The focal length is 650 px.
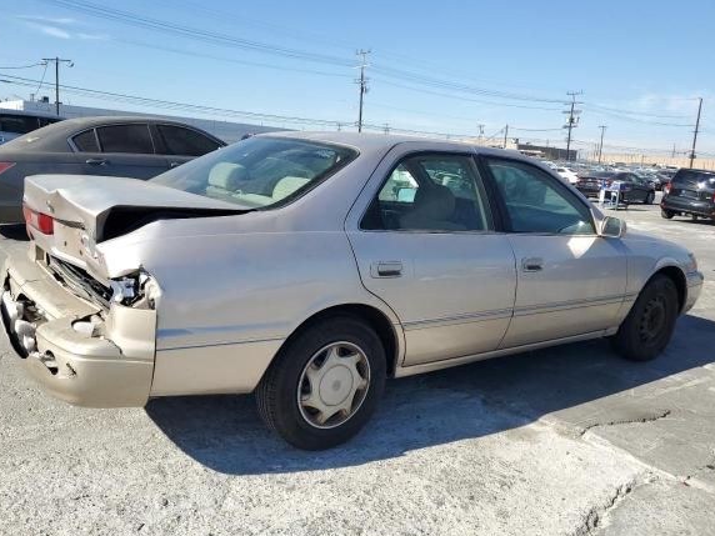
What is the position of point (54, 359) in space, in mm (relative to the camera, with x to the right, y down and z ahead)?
(-1246, 375, 2656)

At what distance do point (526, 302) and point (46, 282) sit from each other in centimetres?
262

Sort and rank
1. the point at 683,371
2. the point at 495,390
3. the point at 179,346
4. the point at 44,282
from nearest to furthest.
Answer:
1. the point at 179,346
2. the point at 44,282
3. the point at 495,390
4. the point at 683,371

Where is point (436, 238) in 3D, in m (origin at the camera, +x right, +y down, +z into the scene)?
(0.42, -0.16, 3.42)

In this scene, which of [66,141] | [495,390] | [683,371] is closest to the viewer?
[495,390]

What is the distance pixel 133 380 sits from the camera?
8.37 feet

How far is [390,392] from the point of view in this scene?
3972 millimetres

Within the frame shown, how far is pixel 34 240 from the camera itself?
11.5 feet

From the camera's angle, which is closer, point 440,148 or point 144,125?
point 440,148

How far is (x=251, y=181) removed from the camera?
3396mm

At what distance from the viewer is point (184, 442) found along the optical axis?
3112mm

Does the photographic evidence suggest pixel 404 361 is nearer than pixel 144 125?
Yes

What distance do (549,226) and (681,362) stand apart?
76.6 inches

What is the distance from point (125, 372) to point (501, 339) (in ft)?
7.12

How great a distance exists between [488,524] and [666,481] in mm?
1075

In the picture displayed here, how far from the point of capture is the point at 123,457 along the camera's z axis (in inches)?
115

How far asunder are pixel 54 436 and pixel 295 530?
134cm

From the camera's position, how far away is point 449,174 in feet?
12.2

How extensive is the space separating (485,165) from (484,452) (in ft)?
5.39

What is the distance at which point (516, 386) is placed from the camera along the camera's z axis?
13.9ft

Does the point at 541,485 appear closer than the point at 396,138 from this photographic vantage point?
Yes

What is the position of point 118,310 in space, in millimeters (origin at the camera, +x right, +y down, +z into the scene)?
(-933, 166, 2523)

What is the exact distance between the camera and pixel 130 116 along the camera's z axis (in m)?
7.99
